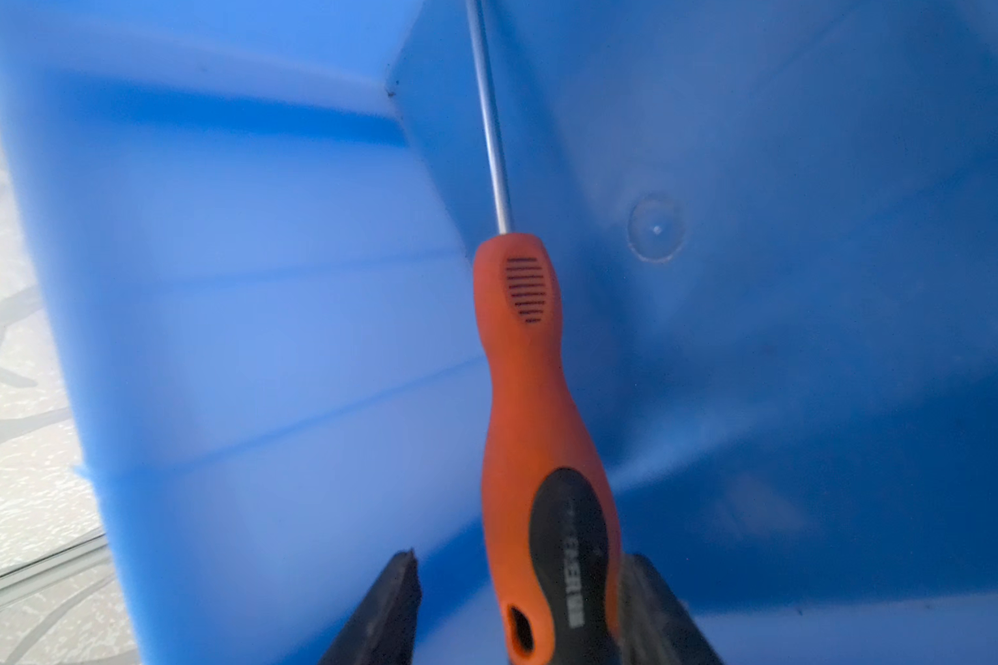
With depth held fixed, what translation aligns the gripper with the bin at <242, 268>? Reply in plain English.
2.7 inches to the left and 1.9 inches up, then it's aligned.

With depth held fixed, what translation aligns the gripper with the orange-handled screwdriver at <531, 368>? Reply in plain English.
0.2 inches to the right and 1.4 inches up, then it's aligned.

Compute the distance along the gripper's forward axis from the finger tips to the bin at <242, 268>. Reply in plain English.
1.9 inches ahead.

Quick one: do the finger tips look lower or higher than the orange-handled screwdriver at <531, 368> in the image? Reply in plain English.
The finger tips are lower in the image.

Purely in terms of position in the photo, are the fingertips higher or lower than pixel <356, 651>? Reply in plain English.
The fingertips are higher in the photo.

